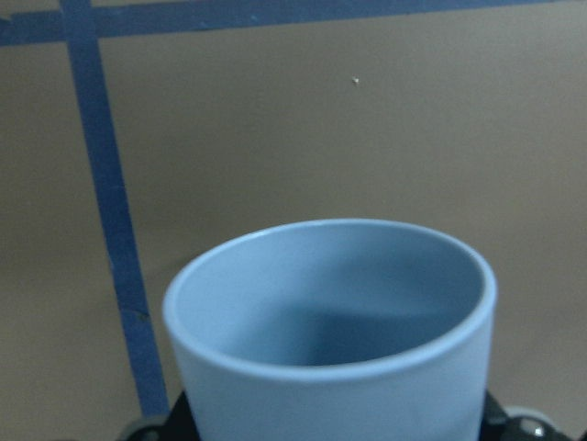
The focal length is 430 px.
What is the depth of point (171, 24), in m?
0.146
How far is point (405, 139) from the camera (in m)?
0.166
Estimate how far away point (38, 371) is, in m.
0.151
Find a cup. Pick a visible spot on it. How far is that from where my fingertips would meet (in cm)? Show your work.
Where the fingertips would meet: pixel (327, 375), depth ≈ 16.0 cm
Cup: pixel (331, 330), depth ≈ 16.4 cm
Ahead = object depth - fingertip depth = 16.4 - 16.0 = 0.4 cm
Right of the fingertips ≈ 0.2 cm
Down from the fingertips ≈ -1.6 cm
Total distance = √(ahead² + right² + down²) = √(0.4² + 0.2² + (-1.6)²) = 1.7 cm
